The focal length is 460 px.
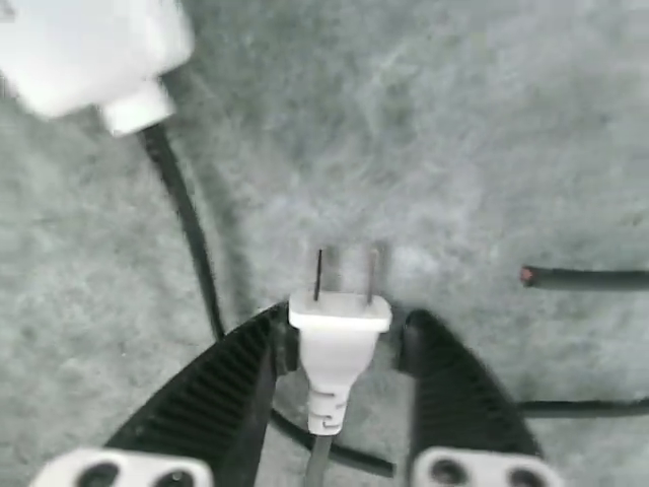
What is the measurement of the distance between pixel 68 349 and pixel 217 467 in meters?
0.079

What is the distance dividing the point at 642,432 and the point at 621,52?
125mm

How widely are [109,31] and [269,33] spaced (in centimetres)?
3.1

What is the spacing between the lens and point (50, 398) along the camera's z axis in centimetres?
14.1

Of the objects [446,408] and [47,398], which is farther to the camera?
[47,398]

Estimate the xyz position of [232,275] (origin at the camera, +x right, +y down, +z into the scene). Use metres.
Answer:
(-0.023, 0.010, 0.124)

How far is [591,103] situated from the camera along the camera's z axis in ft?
0.344

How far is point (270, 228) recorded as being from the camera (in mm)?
118

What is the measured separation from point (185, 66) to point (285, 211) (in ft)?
0.131

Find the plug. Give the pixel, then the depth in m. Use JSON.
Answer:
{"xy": [334, 344], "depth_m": 0.117}

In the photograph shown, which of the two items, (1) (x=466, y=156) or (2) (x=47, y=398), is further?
(2) (x=47, y=398)

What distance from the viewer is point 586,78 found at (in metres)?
0.103

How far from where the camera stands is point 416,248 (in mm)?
122

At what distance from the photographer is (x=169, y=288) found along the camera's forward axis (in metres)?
0.127

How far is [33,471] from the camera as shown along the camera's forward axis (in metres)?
0.155

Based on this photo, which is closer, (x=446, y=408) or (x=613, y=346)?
(x=446, y=408)

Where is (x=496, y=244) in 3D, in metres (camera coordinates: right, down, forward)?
(0.047, 0.001, 0.122)

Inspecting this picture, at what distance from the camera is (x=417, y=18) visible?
0.318 feet
